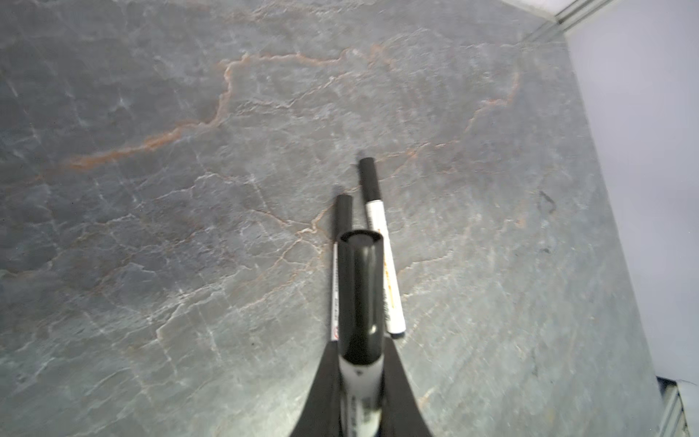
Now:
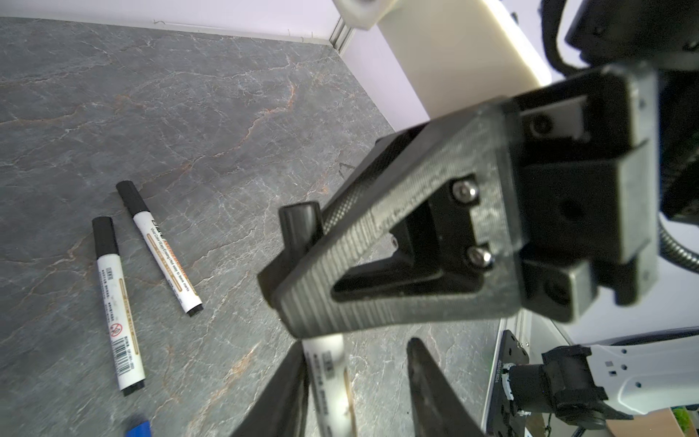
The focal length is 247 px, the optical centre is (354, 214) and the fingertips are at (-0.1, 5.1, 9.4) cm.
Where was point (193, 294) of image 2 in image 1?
[402, 316]
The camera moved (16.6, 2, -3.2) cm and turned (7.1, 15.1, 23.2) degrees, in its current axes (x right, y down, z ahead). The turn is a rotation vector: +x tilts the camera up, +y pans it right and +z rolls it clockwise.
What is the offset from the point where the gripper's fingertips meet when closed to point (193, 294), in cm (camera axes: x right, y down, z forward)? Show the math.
In image 1: (402, 316)
Lens distortion: small
Corrected for the turn = (402, 316) rotated by (-7.1, -15.1, -23.2) degrees = (382, 333)
Disparity in x = 382 − 193 = 189 px
Pixels from centre = 382 − 354 = 28 px
Depth = (focal length × move right − pixels from centre × move ahead) / disparity = (247 × 16.6 − 28 × (-3.2)) / 189 = (4100.2 − (-89.6)) / 189 = 4189.8 / 189 = 22.2 cm
Right of the camera ≈ -14.5 cm
Down from the camera ≈ 6.7 cm
Offset = (right, down, depth) − fingertips = (-14.5, 6.7, 22.2) − (-0.1, 5.1, 9.4) = (-14.4, 1.6, 12.8) cm
Would closing now pinch that exact spot? no
